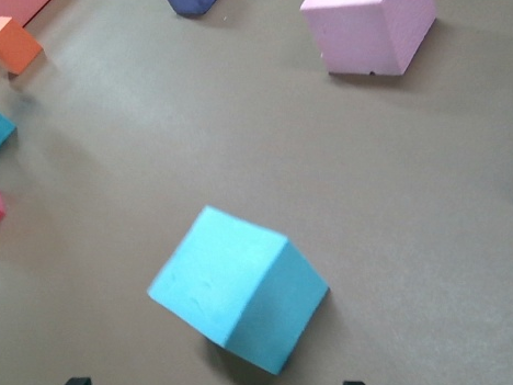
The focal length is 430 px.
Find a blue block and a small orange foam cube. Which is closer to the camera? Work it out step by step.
Blue block: pixel (236, 280), depth ≈ 20.0 cm
Small orange foam cube: pixel (11, 46), depth ≈ 67.5 cm
Depths: 20.0 < 67.5
Answer: blue block
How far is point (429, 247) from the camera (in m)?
0.230
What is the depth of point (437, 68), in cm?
28.7
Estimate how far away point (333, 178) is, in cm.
28.4
